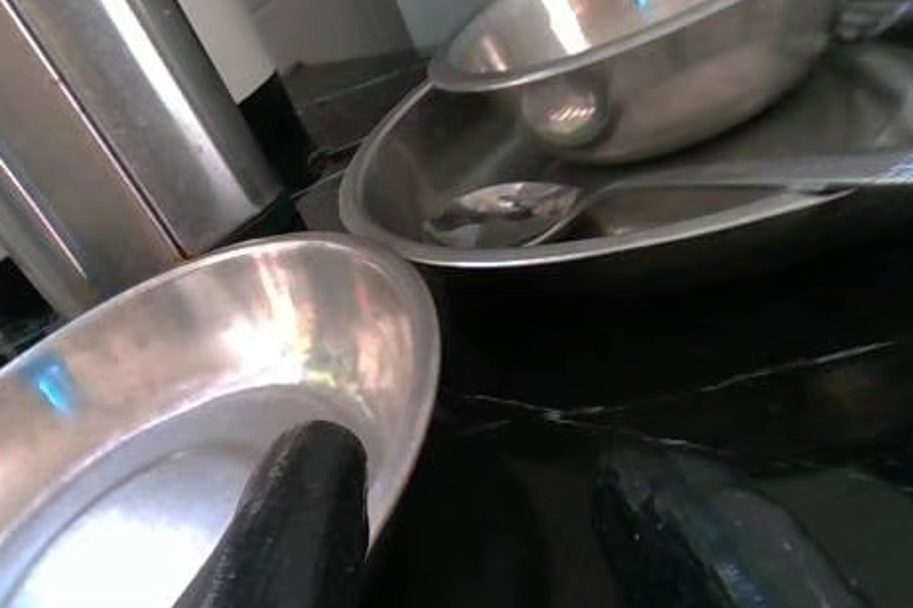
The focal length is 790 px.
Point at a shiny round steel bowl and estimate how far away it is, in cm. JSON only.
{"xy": [628, 62], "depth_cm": 18.5}
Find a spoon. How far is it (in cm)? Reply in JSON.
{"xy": [503, 214], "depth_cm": 21.7}
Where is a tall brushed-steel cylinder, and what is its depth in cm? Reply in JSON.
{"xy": [62, 81], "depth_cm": 27.2}
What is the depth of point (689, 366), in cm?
15.7
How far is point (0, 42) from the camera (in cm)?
26.1
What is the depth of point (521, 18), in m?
0.244
